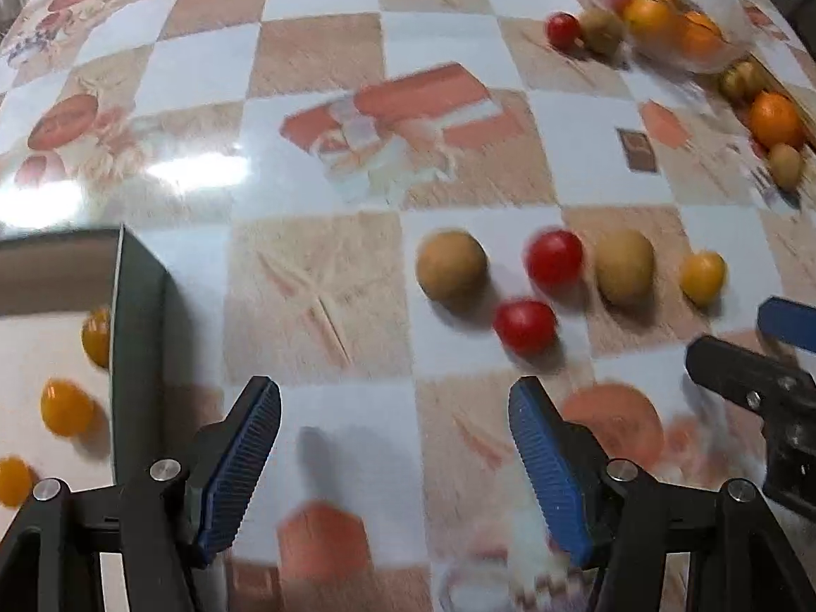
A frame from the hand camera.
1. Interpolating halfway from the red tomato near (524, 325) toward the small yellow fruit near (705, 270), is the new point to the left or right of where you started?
right
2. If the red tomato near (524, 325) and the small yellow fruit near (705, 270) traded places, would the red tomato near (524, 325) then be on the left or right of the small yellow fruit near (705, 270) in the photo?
right
